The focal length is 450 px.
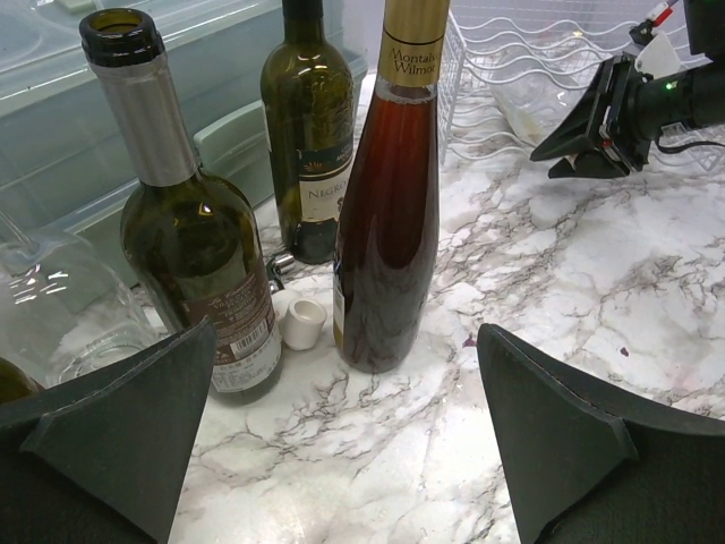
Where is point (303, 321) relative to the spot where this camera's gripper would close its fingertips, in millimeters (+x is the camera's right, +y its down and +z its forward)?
(-46, 17, 219)

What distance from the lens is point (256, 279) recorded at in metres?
0.28

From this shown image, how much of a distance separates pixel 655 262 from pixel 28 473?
582 millimetres

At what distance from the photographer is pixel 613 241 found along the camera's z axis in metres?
0.52

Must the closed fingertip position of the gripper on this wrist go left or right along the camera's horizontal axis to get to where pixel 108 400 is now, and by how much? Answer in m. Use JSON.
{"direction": "left", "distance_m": 0.044}

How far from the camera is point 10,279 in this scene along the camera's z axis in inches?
9.67

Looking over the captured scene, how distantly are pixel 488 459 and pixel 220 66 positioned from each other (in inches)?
15.80

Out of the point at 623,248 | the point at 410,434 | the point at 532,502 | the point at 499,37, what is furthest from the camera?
the point at 499,37

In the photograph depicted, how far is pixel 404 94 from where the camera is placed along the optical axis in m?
0.21

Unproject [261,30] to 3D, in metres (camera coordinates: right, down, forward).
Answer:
(-0.095, -0.224, 0.398)

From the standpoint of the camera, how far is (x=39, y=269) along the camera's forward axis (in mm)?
257

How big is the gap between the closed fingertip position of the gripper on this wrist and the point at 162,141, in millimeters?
126

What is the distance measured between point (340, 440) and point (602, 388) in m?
0.30

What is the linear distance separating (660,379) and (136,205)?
456 mm

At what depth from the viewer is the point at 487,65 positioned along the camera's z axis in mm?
765

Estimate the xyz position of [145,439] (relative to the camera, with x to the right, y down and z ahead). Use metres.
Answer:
(-0.051, 0.037, 0.101)

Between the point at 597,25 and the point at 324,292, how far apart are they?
2.762 ft

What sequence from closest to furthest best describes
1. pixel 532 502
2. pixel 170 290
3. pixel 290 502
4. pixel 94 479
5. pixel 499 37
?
pixel 94 479, pixel 532 502, pixel 170 290, pixel 290 502, pixel 499 37

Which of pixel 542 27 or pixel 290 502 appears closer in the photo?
pixel 290 502

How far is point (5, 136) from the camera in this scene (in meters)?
0.28

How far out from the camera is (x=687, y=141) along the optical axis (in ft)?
2.17

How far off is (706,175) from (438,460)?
565 mm

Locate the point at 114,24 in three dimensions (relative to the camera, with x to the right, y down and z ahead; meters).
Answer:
(-0.095, -0.096, 0.166)

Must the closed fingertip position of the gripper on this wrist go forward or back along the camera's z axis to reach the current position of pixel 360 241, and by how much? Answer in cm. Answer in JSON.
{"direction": "forward", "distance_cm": 13.2}

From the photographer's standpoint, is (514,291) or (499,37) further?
(499,37)

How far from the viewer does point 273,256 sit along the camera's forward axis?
1.519 ft

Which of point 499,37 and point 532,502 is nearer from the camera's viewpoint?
point 532,502
